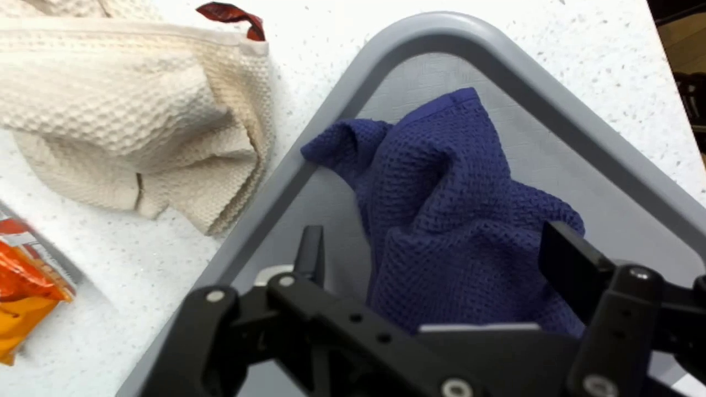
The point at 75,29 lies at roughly 8in from the camera.
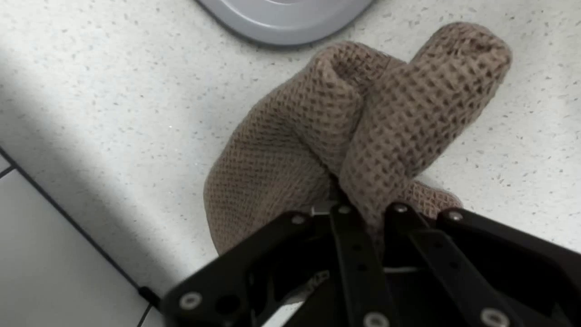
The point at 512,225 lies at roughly 10in from the camera.
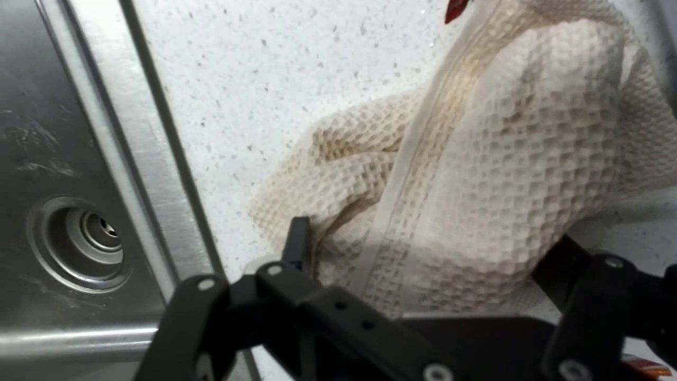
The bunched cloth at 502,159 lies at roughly 5in from the camera.
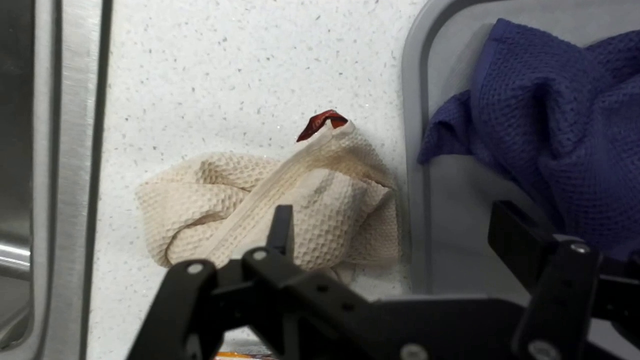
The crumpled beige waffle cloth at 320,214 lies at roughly 8in from the camera.
